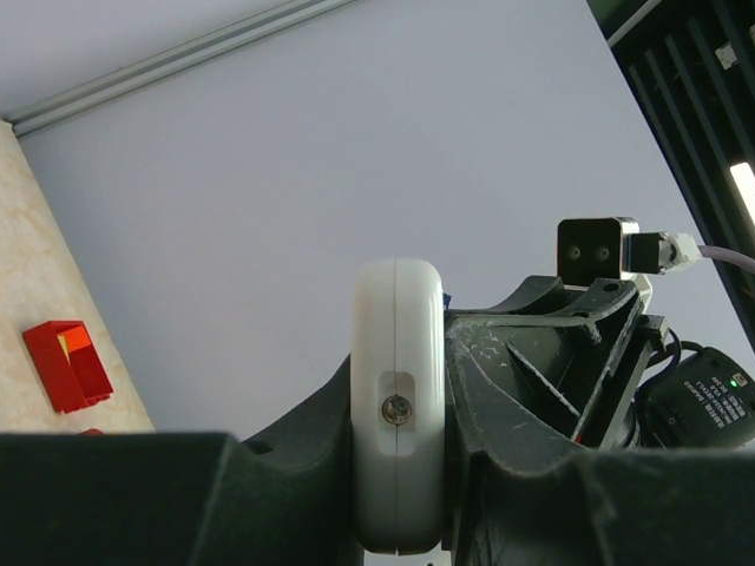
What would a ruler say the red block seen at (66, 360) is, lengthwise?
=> 0.101 m end to end.
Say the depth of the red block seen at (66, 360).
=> 0.555 m, roughly.
